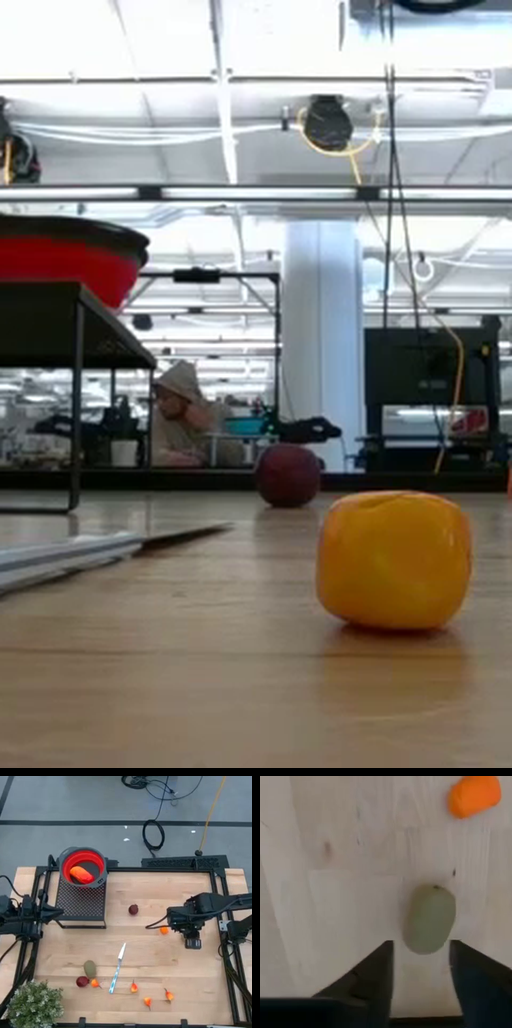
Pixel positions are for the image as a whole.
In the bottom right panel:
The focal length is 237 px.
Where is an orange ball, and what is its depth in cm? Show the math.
Pixel: (474, 795)
Opposite edges: (446, 797), (500, 797)
Size in pixels = 500 - 446 = 54 px
Real size ≈ 4.4 cm
Distance from the camera = focal length * real size / size in pixels = 237 * 4.4 / 54 = 19.3 cm
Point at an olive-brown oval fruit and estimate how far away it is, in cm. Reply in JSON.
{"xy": [429, 919], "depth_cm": 21.9}
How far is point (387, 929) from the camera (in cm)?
27.1
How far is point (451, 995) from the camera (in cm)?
30.4
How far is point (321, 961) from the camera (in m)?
0.289
